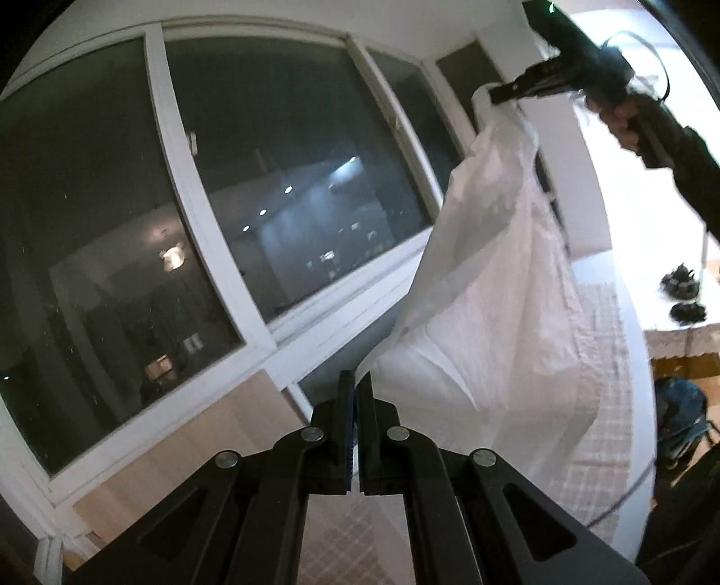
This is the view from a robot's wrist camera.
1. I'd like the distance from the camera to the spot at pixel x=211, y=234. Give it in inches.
19.6 in
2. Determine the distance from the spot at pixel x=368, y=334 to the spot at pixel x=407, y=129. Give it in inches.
33.2 in
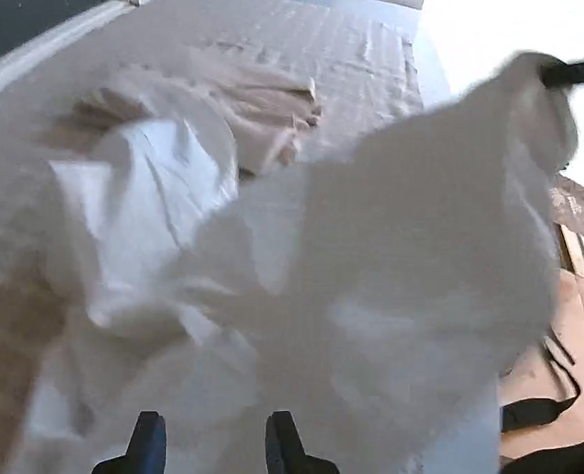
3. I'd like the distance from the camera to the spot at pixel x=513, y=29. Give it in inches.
50.8 in
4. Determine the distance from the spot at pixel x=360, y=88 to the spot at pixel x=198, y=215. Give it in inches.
18.8 in
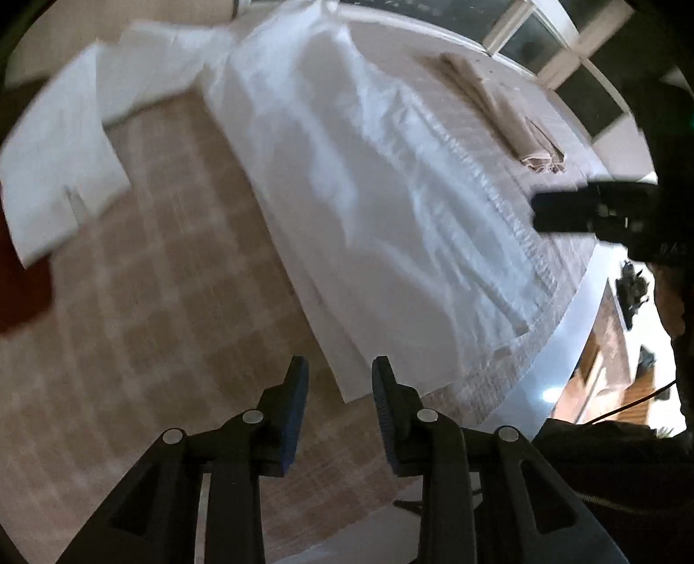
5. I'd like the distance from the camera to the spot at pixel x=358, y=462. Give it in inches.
5.3 in
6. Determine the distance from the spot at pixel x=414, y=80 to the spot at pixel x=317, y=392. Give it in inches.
15.0 in
